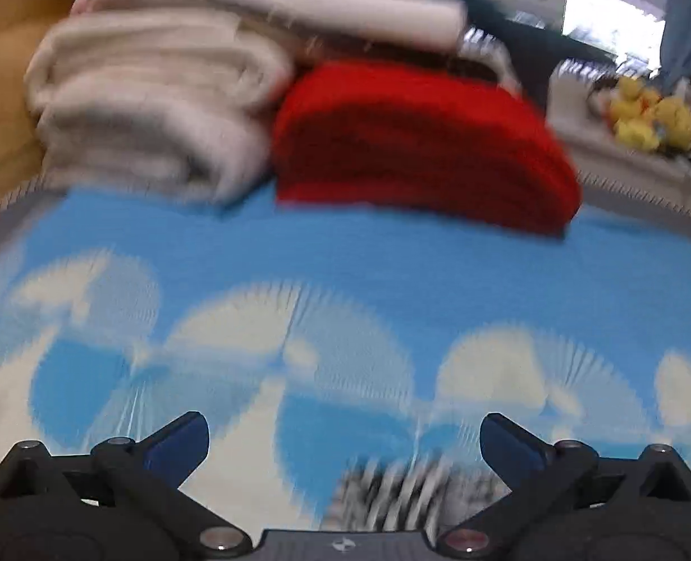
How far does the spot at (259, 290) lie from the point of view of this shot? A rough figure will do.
54 cm.
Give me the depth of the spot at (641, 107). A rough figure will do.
107 cm.
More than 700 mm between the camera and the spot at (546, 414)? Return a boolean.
False
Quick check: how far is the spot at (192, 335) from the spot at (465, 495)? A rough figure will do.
34 cm.
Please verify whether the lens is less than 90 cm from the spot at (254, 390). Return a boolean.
True
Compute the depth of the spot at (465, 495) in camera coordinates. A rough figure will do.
30 cm.
